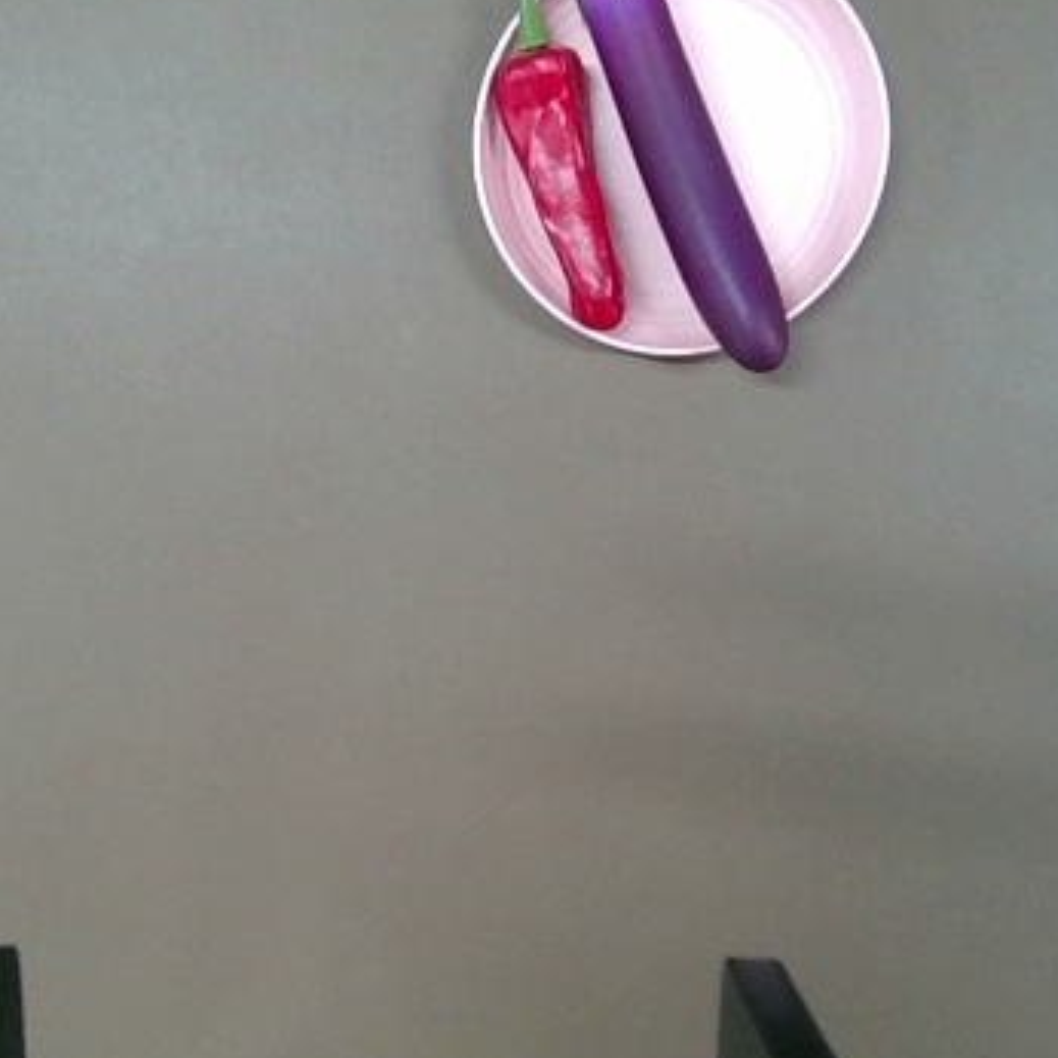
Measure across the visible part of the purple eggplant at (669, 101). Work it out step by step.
True size ≈ 3.6 cm
Opposite edges: (621, 120), (698, 90)
Apparent size = √((698 − 621)² + (120 − 90)²) = 83 px
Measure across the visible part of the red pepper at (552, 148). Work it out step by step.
True size ≈ 15.6 cm
Opposite edges: (519, 5), (595, 330)
Apparent size = √((595 − 519)² + (330 − 5)²) = 334 px
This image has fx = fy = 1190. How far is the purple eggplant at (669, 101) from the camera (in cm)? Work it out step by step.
Depth = focal length × true size / apparent size = 1190 × 3.6 / 83 = 51.6 cm
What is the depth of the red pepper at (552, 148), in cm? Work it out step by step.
Depth = focal length × true size / apparent size = 1190 × 15.6 / 334 = 55.6 cm
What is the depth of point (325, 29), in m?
0.589
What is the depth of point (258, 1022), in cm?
69.2
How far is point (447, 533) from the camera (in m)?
0.631
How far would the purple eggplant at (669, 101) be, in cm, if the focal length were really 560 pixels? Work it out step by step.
Depth = focal length × true size / apparent size = 560 × 3.6 / 83 = 24.3 cm
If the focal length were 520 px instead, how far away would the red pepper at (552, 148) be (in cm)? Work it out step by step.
Depth = focal length × true size / apparent size = 520 × 15.6 / 334 = 24.3 cm
